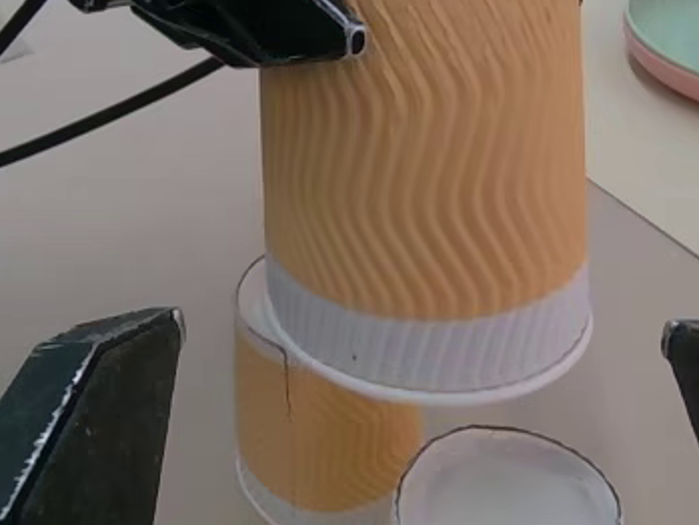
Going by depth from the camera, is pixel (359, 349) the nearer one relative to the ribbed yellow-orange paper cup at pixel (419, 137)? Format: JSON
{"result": false}
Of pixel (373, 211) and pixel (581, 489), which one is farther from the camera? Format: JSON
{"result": "pixel (581, 489)"}
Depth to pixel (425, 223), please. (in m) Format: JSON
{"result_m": 0.142}
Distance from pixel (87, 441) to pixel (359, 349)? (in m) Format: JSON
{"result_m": 0.096}
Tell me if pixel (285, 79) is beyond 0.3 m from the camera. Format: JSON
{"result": false}
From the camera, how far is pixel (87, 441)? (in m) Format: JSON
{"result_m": 0.068}
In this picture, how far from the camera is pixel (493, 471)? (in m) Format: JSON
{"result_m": 0.188}
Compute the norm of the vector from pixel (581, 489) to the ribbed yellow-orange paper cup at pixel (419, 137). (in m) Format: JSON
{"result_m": 0.097}
